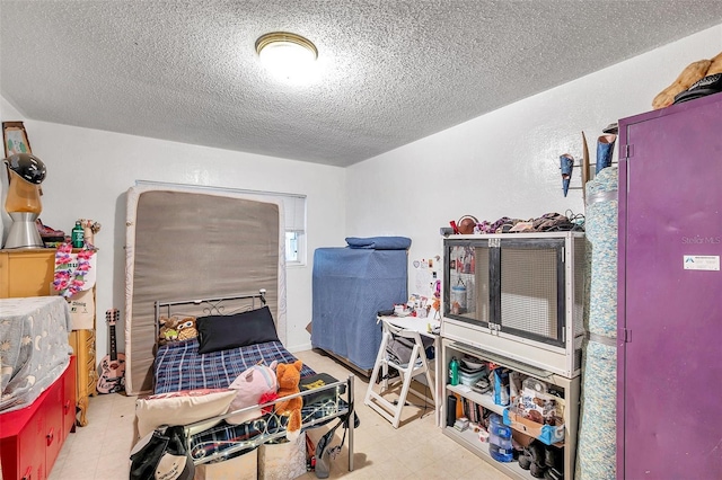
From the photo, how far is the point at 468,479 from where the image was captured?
2.05 meters

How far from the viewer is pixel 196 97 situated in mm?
2471

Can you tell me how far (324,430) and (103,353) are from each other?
2399 mm

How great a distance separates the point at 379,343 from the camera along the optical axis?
134 inches

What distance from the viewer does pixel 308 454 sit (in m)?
2.15

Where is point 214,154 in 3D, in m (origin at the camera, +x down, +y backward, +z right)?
(-1.00, -3.81, -1.72)

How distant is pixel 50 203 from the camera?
305 cm

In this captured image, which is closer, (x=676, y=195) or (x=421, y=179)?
(x=676, y=195)

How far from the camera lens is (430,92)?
240 cm

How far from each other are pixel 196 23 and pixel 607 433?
2.92m

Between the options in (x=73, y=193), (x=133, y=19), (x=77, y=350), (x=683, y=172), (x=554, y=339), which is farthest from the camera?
(x=73, y=193)

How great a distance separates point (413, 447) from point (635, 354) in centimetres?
160

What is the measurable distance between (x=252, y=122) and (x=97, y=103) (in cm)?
117

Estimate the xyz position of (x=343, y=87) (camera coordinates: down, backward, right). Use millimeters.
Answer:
(-1084, -2299, -124)

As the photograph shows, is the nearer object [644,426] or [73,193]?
[644,426]

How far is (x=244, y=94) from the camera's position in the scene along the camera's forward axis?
241 cm

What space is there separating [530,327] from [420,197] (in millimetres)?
1783

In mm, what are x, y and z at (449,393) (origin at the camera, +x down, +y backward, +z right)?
(1222, -2572, 703)

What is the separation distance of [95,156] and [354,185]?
2891 mm

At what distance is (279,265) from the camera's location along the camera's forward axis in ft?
12.8

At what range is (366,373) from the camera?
3465 millimetres

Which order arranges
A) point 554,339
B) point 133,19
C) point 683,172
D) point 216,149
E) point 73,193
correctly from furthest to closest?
point 216,149, point 73,193, point 554,339, point 133,19, point 683,172

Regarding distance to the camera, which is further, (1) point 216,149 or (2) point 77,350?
(1) point 216,149
